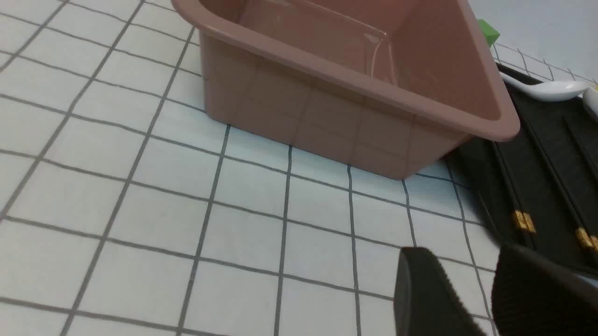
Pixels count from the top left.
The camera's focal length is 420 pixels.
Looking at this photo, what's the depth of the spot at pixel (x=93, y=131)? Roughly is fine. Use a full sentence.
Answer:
The photo places the spot at pixel (x=93, y=131) at a depth of 261 mm.
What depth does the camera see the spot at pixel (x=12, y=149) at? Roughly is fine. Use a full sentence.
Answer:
The camera sees the spot at pixel (x=12, y=149) at a depth of 233 mm.
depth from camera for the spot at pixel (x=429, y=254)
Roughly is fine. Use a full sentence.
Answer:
In camera coordinates, the spot at pixel (x=429, y=254) has a depth of 108 mm.
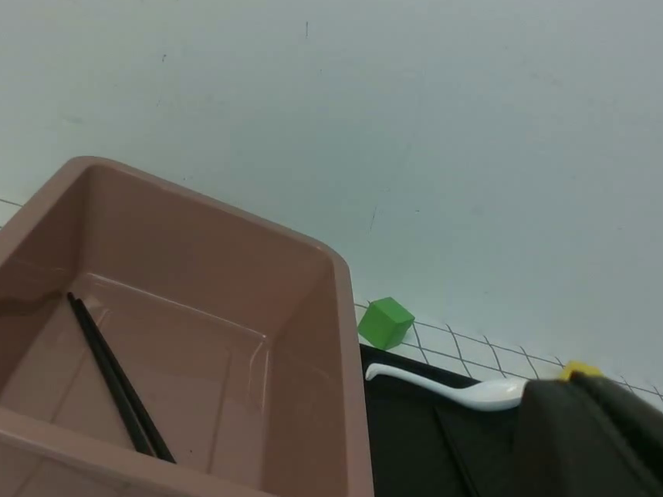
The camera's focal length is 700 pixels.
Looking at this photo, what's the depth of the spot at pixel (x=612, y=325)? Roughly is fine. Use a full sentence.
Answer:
The photo places the spot at pixel (x=612, y=325) at a depth of 804 mm.
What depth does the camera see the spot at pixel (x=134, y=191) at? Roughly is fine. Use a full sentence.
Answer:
The camera sees the spot at pixel (x=134, y=191) at a depth of 538 mm.
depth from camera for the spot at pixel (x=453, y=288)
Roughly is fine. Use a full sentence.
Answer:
In camera coordinates, the spot at pixel (x=453, y=288) has a depth of 744 mm.
